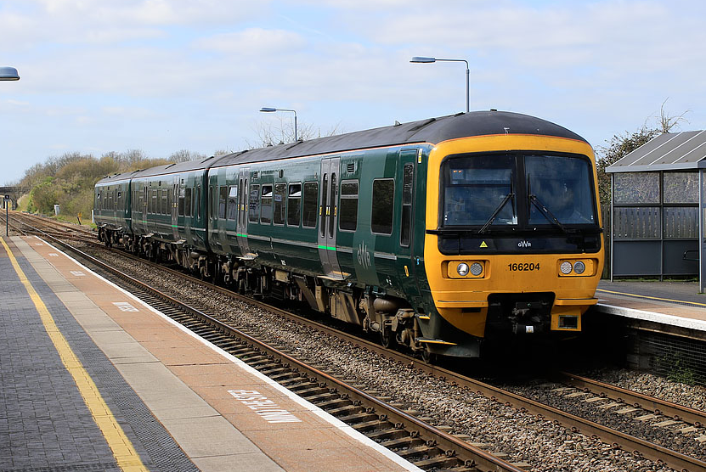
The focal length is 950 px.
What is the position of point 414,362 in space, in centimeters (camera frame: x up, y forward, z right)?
(-175, 1303, 84)

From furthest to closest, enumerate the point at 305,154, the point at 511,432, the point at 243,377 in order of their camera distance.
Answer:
the point at 305,154 > the point at 243,377 > the point at 511,432

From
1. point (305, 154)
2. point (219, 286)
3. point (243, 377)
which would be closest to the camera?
point (243, 377)

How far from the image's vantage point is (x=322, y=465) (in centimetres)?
764

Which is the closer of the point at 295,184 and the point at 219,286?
the point at 295,184

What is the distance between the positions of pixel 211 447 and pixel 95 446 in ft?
3.23

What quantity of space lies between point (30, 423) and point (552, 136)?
278 inches

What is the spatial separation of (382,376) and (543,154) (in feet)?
11.7

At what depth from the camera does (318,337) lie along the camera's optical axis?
52.9ft

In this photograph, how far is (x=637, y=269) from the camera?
20.6 meters

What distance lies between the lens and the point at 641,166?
2011 centimetres

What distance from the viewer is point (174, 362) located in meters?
12.7

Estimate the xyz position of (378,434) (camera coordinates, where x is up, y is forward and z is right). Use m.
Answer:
(-1.98, 9.44, 0.25)

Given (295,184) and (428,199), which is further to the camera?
(295,184)

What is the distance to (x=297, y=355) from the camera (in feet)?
46.7

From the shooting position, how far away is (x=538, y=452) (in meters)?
8.74

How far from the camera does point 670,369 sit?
40.0 feet

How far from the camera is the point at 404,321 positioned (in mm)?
13092

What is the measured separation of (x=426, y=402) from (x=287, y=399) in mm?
1672

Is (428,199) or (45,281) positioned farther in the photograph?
(45,281)

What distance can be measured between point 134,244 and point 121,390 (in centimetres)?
2956

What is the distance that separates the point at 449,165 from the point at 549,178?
1.34 m

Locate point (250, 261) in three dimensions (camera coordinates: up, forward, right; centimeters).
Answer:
(-55, 2097, -224)
